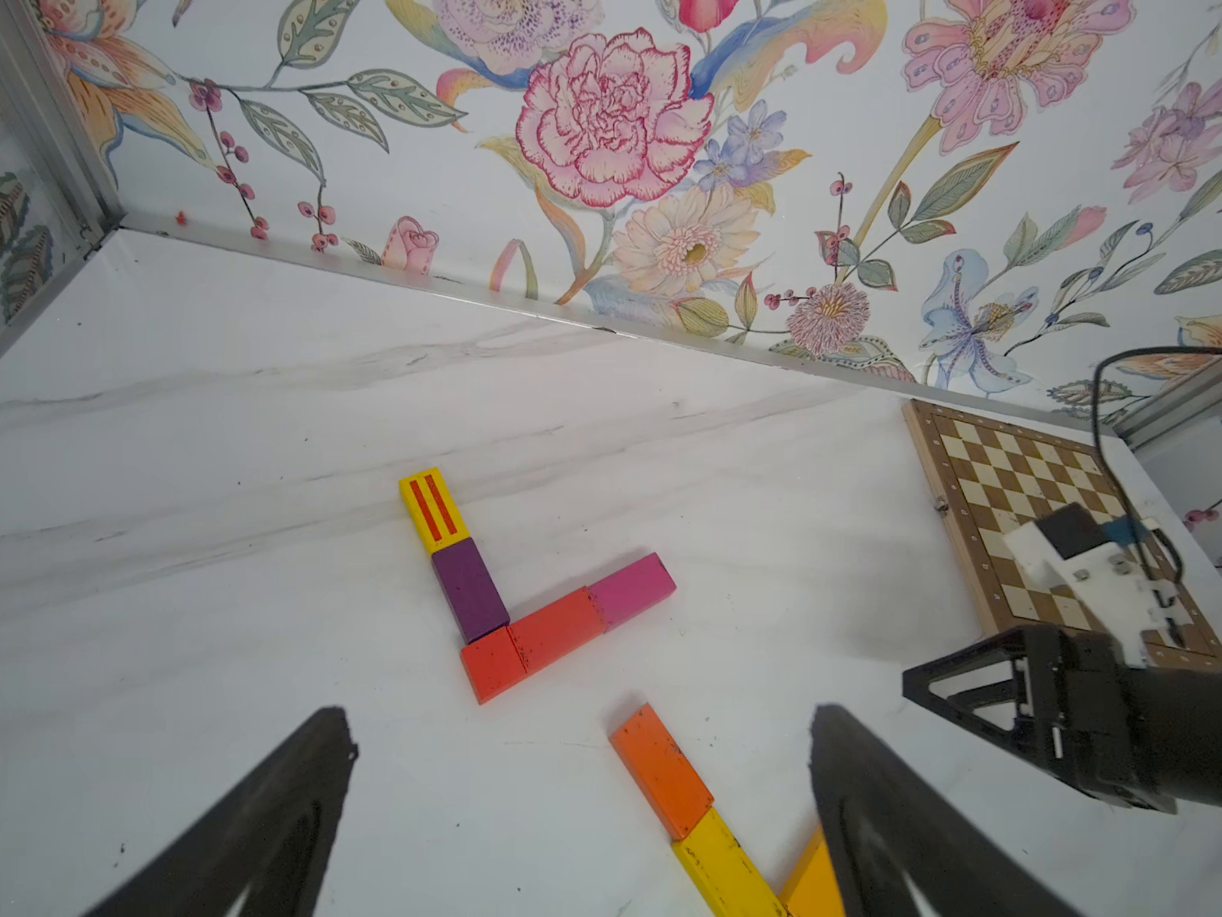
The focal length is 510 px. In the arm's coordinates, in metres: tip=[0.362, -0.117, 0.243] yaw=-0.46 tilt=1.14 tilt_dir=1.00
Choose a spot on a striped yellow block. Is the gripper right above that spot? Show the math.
Striped yellow block: pixel (431, 511)
Going straight down, the gripper lands at: (479, 826)
Offset right in the image ≈ -0.054 m
Offset up in the image ≈ 0.164 m
Image right, in the arm's axes = (cos(yaw), sin(yaw)) = (cos(-0.46), sin(-0.46)) = (0.896, -0.444)
Image up, in the arm's axes = (-sin(yaw), cos(yaw)) = (0.444, 0.896)
Move = offset right × image right + offset up × image up = -0.054 × (0.896, -0.444) + 0.164 × (0.444, 0.896) = (0.024, 0.171) m
Goal = tip + move = (0.362, -0.117) + (0.024, 0.171) = (0.386, 0.054) m
Length of the move = √(0.024² + 0.171²) = 0.173 m
Lined up (within 0.02 m)? 0.173 ≥ 0.02, so no
